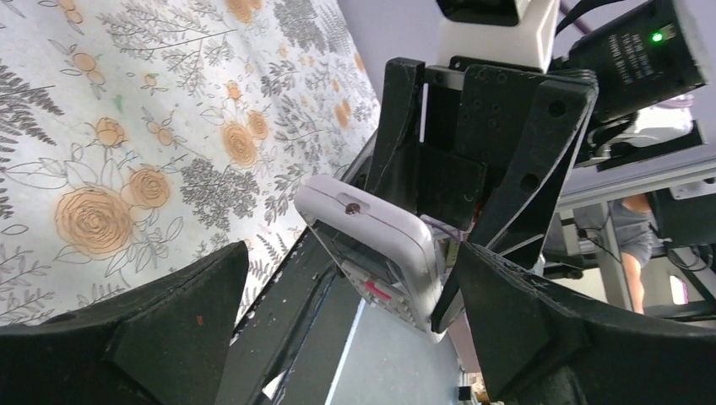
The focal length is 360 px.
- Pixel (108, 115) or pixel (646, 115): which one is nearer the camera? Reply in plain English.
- Of the two, pixel (108, 115) and pixel (646, 115), the one nearest the camera is pixel (108, 115).
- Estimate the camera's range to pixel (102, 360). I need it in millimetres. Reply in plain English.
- Along the camera's viewing axis, pixel (102, 360) is 64 millimeters out.
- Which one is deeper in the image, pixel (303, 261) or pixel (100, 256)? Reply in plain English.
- From the camera's viewpoint, the farther of pixel (100, 256) and pixel (303, 261) is pixel (303, 261).
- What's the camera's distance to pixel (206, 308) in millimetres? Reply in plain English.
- The camera's distance to pixel (206, 308) comes out to 107 millimeters.
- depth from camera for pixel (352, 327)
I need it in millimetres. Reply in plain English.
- The distance from the camera to pixel (352, 327) is 413 millimeters.
